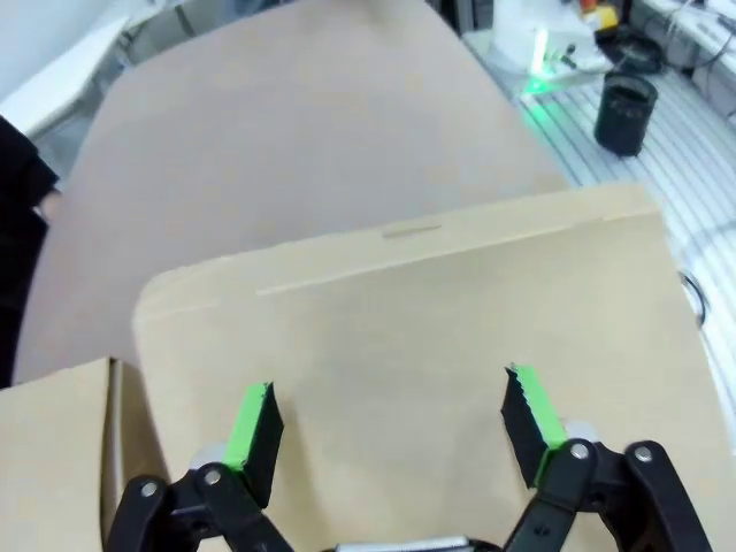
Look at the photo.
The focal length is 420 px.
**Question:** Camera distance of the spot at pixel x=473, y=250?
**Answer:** about 6.7 inches

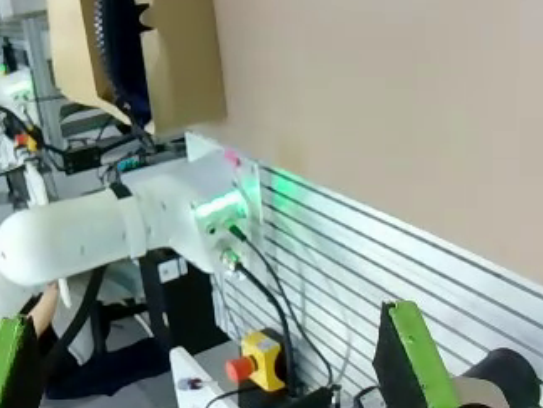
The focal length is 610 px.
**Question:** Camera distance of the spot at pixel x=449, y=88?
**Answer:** about 14.8 inches

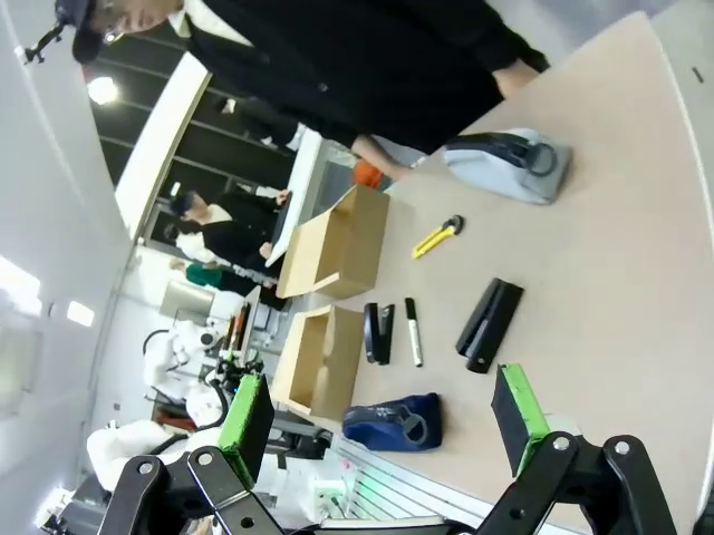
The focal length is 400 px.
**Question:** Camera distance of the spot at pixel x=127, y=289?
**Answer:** about 231.4 inches

